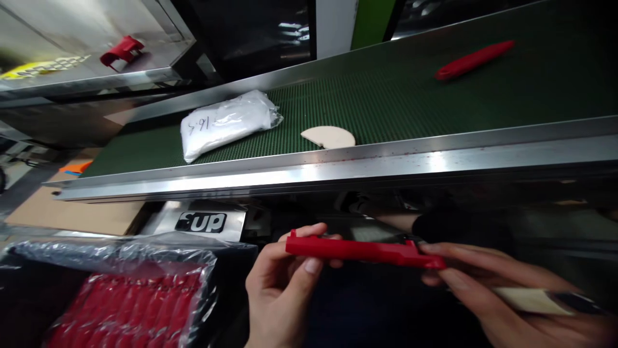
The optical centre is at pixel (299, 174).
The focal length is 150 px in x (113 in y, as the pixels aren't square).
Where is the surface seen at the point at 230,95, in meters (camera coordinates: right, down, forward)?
(-0.177, -0.270, 0.395)

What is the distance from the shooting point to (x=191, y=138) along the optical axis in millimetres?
322

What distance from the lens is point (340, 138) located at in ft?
0.782

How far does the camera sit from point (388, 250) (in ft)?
0.403

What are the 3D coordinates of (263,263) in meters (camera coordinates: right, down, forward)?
(-0.032, 0.105, 0.137)

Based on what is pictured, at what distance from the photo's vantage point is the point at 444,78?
0.793 feet

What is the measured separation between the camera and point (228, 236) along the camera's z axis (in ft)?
1.580

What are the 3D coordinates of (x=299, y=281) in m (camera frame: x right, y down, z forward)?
(0.000, 0.117, 0.128)

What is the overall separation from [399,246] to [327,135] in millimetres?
206

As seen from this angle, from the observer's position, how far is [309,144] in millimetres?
266

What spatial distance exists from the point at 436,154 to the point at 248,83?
44.1cm

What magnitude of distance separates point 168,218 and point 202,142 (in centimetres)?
45.1

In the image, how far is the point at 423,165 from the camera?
0.639ft

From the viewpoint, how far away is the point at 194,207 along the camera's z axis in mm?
536

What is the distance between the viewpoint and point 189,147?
313 millimetres
